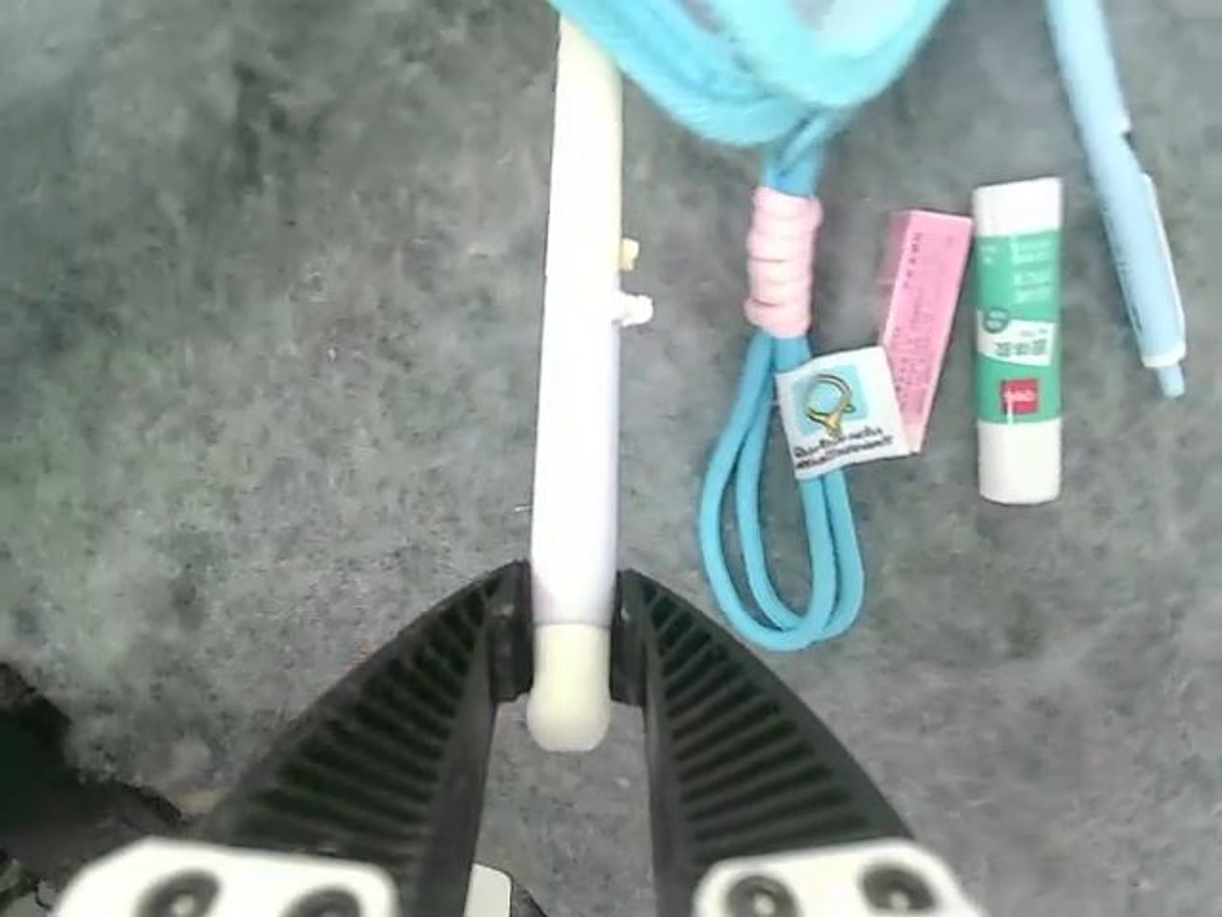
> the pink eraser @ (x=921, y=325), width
1.7cm
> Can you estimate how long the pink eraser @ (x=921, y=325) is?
4.7cm
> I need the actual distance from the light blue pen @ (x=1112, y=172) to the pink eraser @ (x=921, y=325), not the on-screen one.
6.3cm
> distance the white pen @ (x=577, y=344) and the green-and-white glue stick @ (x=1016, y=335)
12.9cm
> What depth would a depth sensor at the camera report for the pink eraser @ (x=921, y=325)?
21.3cm
